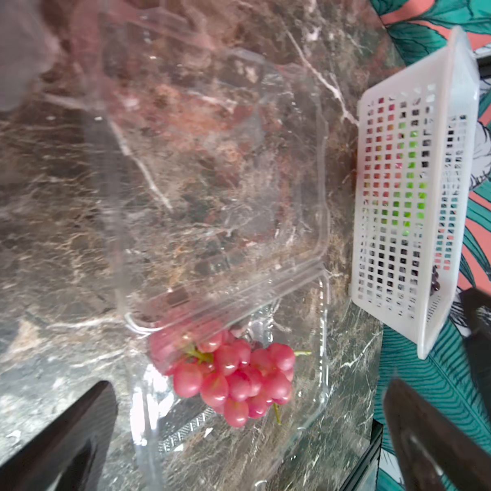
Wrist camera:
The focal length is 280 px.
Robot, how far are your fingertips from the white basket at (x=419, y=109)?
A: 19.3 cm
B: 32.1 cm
B
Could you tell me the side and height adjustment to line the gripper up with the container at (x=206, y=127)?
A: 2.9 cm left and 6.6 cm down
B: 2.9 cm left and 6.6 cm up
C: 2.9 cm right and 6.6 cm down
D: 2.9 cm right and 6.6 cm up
B
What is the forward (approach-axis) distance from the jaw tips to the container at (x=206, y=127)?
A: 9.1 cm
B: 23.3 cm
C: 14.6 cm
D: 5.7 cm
C
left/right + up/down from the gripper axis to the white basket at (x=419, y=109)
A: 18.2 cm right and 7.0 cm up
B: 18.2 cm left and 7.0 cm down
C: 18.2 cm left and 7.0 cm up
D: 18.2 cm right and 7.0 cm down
A
